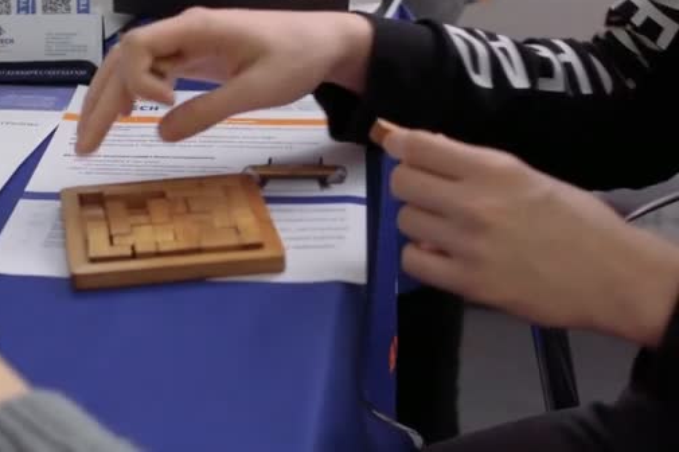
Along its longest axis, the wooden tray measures eleven centimetres.
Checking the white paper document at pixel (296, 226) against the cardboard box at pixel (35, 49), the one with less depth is the white paper document.
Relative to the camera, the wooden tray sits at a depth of seventy-six centimetres.
